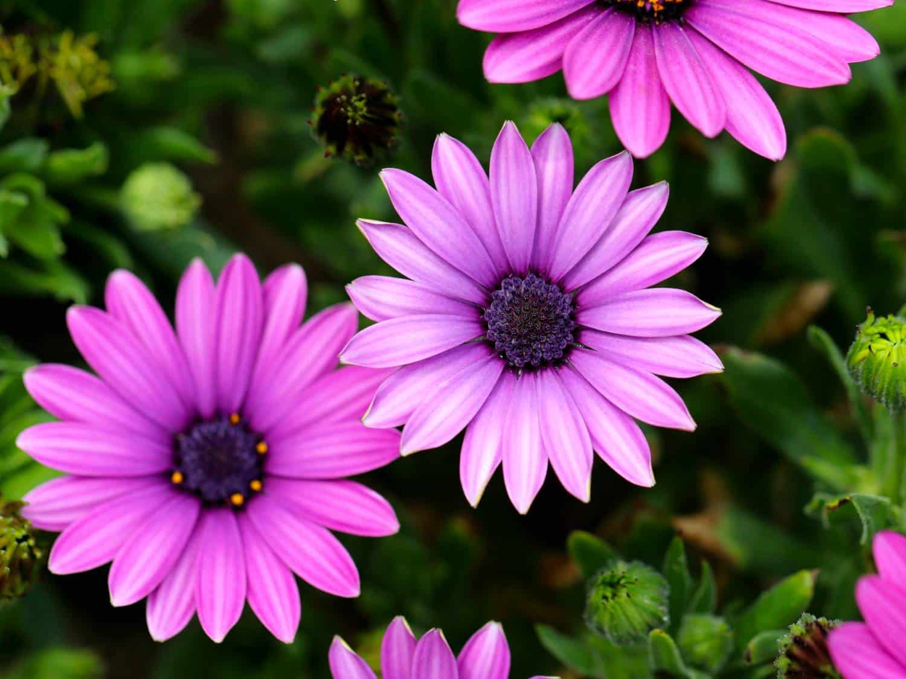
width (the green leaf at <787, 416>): 0.01 m
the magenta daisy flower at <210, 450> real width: 0.06 m
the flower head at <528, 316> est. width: 0.06 m
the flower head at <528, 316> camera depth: 0.25 m
